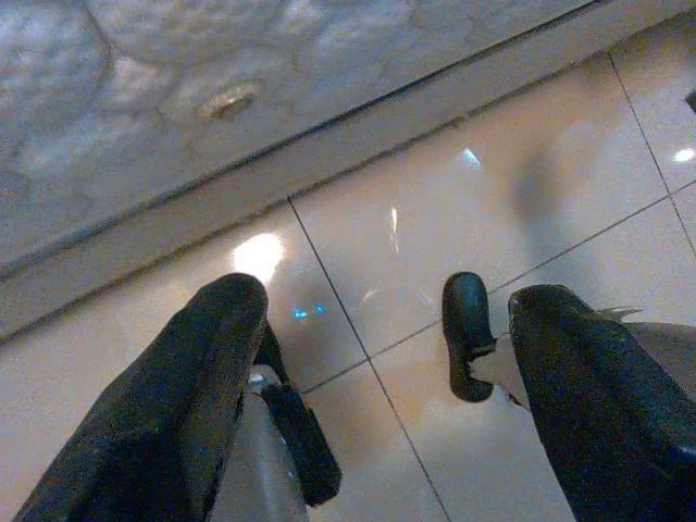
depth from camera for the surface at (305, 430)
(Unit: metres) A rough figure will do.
0.27m.
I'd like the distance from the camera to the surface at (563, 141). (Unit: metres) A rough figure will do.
0.69m.
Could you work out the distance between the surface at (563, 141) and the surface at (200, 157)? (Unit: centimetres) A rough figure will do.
62cm.
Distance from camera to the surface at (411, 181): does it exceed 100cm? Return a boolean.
False
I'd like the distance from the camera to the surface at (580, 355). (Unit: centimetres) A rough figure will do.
7cm.
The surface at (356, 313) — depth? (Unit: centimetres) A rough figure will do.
64cm.
